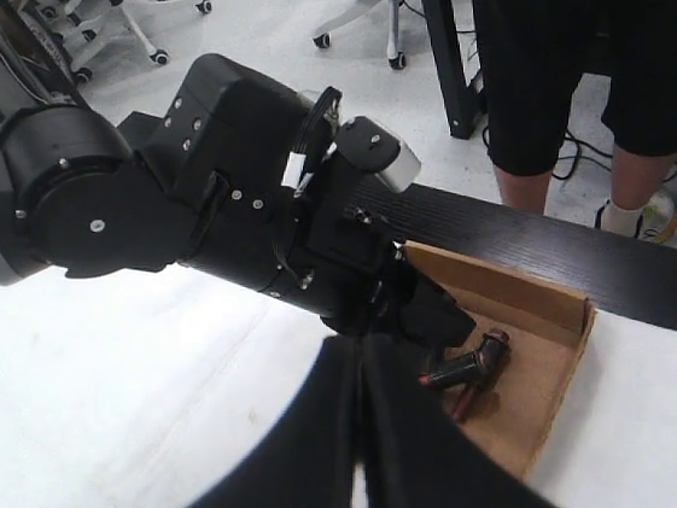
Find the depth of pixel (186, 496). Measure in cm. Approx. 46.5 cm.
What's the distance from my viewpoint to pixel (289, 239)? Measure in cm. Approx. 31.4 cm.
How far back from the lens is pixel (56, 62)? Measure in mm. Approx. 2167 mm.
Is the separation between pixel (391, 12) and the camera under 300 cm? Yep.
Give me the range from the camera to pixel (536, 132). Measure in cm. Approx. 95.8 cm.
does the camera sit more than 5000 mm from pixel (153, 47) Nope.
